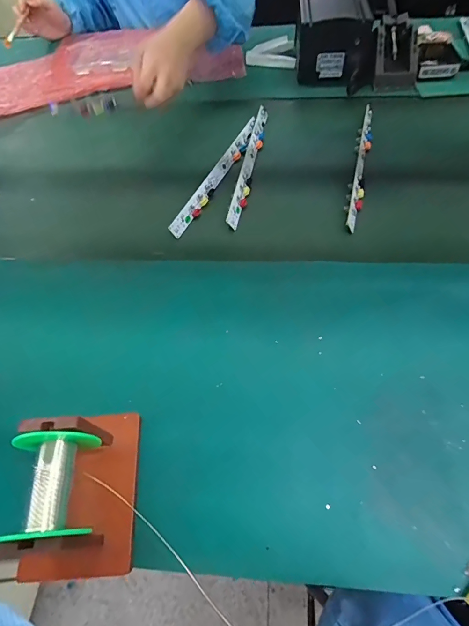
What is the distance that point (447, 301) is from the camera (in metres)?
0.442

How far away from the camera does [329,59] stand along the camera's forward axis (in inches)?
26.91

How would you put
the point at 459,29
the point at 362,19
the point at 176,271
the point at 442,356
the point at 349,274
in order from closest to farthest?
the point at 442,356 → the point at 349,274 → the point at 176,271 → the point at 362,19 → the point at 459,29

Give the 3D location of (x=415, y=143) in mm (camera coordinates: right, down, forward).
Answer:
(289, -271, 577)

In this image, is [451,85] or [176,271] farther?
[451,85]

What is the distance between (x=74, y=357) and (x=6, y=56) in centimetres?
93.8

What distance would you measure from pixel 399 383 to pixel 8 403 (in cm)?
47.0

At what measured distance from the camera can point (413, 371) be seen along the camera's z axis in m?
0.393

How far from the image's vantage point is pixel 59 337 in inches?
19.84

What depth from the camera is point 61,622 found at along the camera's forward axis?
0.825 meters

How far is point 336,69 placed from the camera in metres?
0.686

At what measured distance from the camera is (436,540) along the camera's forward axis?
318 millimetres

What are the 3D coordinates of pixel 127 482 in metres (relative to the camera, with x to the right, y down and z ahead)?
(-0.106, 0.168, 0.358)

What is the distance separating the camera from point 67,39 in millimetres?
902

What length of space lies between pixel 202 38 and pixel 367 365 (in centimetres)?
62.5

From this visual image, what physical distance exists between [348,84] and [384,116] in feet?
0.353

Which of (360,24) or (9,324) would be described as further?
(360,24)

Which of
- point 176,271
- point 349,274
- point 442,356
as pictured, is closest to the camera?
point 442,356

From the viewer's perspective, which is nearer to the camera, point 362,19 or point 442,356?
point 442,356

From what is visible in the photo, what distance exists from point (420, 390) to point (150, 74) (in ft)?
1.898

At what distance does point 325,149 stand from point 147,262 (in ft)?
1.244

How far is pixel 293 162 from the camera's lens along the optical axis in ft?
2.206

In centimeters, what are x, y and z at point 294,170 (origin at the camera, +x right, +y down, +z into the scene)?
(11.0, -25.9, 65.9)
